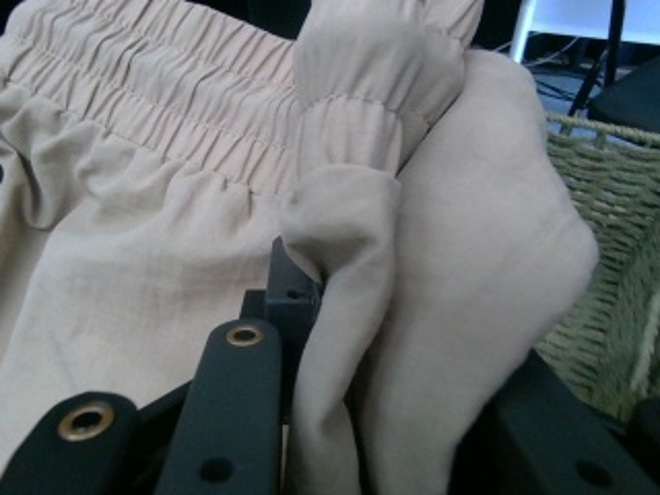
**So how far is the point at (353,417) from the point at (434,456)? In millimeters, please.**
roughly 13 mm

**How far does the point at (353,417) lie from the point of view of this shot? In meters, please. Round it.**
roughly 0.07 m

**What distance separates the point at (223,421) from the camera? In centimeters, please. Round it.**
roughly 5 cm

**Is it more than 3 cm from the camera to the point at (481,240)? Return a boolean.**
true

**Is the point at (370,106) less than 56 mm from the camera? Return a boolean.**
false

